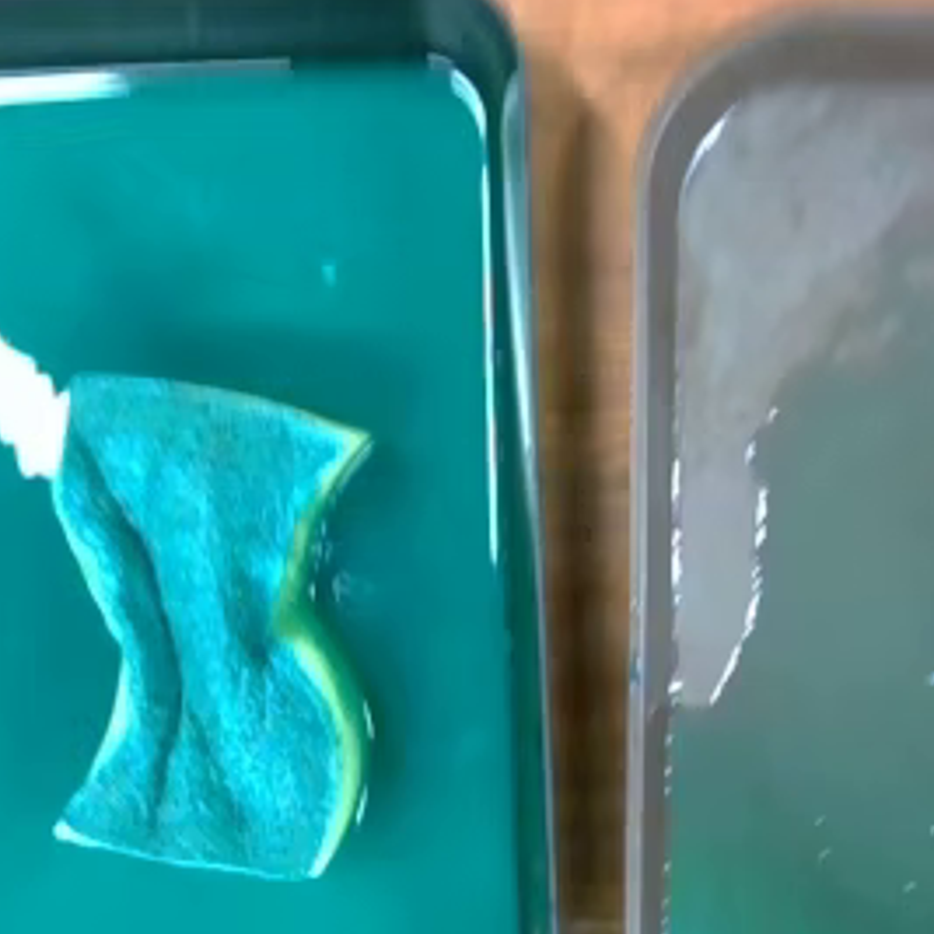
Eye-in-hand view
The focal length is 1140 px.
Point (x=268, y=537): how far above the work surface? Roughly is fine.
Its height is 3 centimeters.

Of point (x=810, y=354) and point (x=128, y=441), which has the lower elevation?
Point (x=810, y=354) is lower.

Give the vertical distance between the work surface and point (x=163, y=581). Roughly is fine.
It's 3 centimeters up.

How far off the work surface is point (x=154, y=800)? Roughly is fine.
It's 3 centimeters up.

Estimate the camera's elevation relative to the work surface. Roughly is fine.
It's 29 centimeters up.

